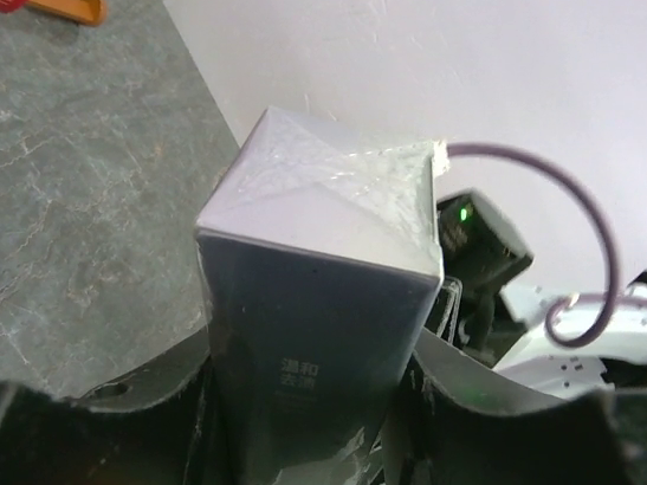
What's the camera depth reading for the point at [193, 64]?
1. 17.3 cm
2. 28.6 cm
3. 47.3 cm
4. 78.3 cm
Answer: 4
What's the camera depth reading for the point at [254, 120]?
1. 175.0 cm
2. 38.9 cm
3. 82.5 cm
Answer: 3
What's the camera depth reading for the point at [422, 249]?
1. 3.5 cm
2. 5.0 cm
3. 7.2 cm
4. 10.4 cm
Answer: 3
What's the camera depth reading for the point at [8, 2]?
1. 35.5 cm
2. 64.7 cm
Answer: 1
What's the camera depth reading for the point at [524, 120]?
1. 47.7 cm
2. 75.3 cm
Answer: 2
